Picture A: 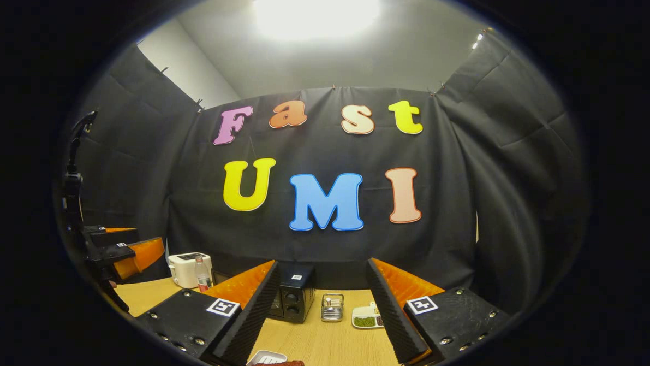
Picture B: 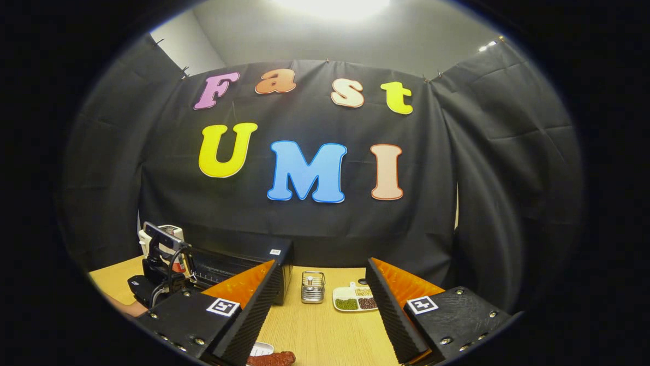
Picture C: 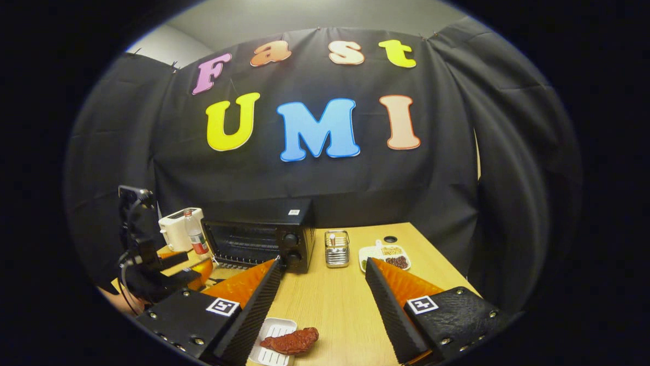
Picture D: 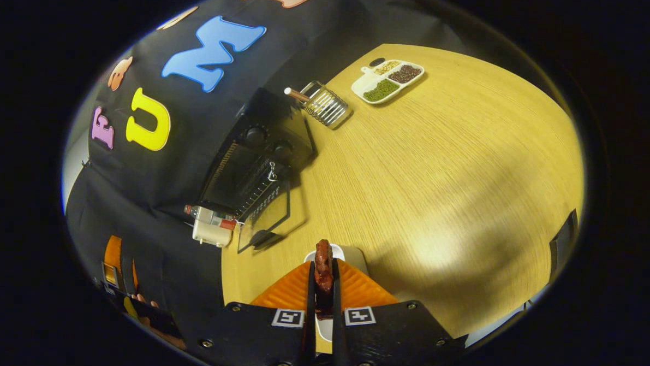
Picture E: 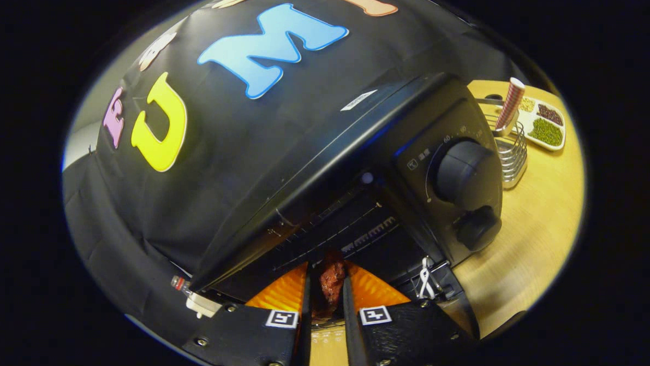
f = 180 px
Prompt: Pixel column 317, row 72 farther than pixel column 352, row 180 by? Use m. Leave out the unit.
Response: 0.253

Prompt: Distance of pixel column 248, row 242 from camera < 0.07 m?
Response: nope

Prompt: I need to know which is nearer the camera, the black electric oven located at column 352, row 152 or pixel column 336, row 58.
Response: black electric oven located at column 352, row 152

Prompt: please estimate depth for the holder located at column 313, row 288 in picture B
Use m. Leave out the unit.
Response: 0.473

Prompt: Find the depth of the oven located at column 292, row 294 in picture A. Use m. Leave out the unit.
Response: 0.405

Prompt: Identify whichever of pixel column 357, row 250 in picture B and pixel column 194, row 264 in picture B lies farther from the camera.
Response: pixel column 357, row 250 in picture B

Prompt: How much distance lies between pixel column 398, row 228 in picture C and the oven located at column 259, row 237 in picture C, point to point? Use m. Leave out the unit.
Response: 0.574

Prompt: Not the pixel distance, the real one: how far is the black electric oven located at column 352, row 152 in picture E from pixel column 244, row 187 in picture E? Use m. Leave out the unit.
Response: 0.438

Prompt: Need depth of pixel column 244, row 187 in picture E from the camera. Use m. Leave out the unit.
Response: 0.441

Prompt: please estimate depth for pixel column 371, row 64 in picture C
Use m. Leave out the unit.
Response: 0.674

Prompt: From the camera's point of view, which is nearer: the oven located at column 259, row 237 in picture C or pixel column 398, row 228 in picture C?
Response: oven located at column 259, row 237 in picture C

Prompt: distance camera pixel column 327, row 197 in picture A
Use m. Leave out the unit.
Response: 0.819

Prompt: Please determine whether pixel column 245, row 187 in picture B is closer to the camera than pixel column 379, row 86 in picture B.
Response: yep

